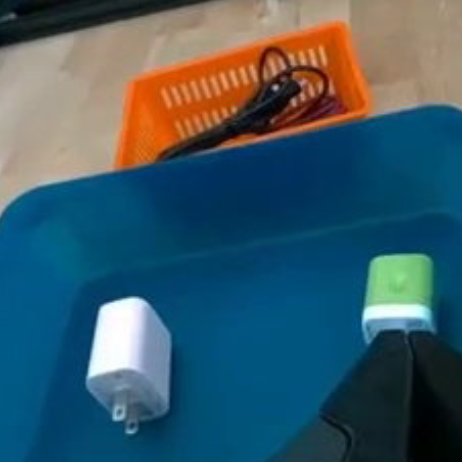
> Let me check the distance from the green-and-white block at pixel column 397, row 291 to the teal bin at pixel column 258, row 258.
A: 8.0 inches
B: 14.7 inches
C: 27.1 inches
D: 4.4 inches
D
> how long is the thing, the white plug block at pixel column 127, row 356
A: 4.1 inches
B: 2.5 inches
B
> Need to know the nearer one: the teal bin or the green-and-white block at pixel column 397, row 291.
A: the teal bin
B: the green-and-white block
B
